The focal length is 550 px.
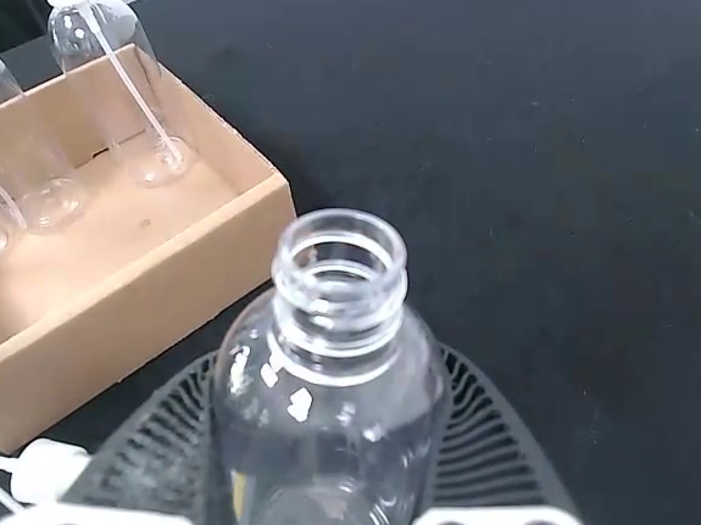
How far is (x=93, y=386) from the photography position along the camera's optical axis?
0.22 metres

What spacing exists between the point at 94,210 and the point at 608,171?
0.25m

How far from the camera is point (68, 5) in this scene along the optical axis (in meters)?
0.23

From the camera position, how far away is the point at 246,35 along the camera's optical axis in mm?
355

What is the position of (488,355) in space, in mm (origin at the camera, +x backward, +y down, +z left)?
(-220, 37, -54)

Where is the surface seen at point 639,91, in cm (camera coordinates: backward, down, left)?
(-29.1, -8.8, -14.8)

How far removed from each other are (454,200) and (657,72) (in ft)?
0.45

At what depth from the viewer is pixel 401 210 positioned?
26.4 centimetres

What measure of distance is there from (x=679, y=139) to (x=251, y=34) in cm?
25.2

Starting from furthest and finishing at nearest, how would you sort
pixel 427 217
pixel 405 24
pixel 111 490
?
pixel 405 24 → pixel 427 217 → pixel 111 490

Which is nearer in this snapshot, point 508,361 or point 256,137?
point 508,361

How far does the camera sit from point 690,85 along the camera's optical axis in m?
0.29

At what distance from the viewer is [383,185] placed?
274 millimetres

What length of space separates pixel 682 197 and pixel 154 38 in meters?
0.32

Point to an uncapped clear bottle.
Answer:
[329, 391]

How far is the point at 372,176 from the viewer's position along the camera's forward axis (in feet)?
0.91

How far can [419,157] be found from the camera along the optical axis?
11.07 inches

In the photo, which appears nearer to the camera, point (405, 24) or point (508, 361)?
point (508, 361)
